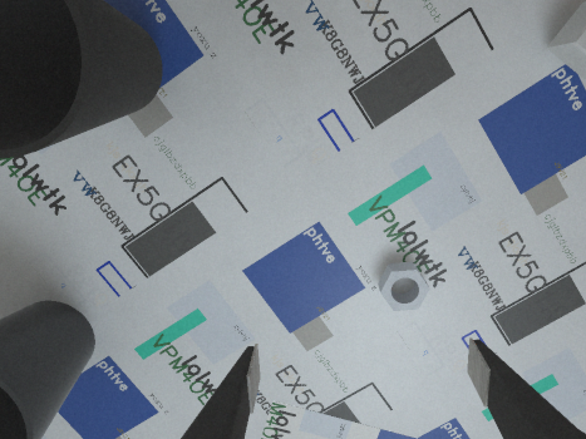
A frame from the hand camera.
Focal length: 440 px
How far off is the nut at column 405, row 297 from whoever took this picture?
27.1 cm
How far back from the lens is the spot at column 202, row 174?
26.6 cm
What is the depth value of the cup at column 20, row 48?
21.7 cm
Measure how far the nut at column 405, row 297 and the cup at column 20, row 48 are from each other.
24.2 cm
